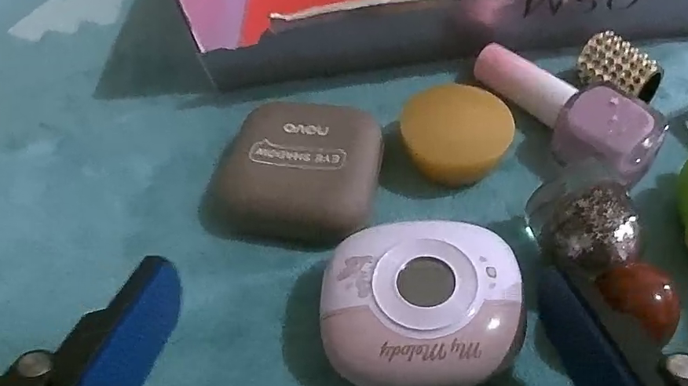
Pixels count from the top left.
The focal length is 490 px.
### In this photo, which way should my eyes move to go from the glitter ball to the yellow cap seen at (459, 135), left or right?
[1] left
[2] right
1

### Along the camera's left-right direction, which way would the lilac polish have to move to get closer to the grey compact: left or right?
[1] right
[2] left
2

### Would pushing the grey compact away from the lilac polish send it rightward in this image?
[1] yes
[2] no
2

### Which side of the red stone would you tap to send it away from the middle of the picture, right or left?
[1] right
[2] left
2

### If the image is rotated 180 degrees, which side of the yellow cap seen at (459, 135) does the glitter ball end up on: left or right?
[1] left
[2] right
1

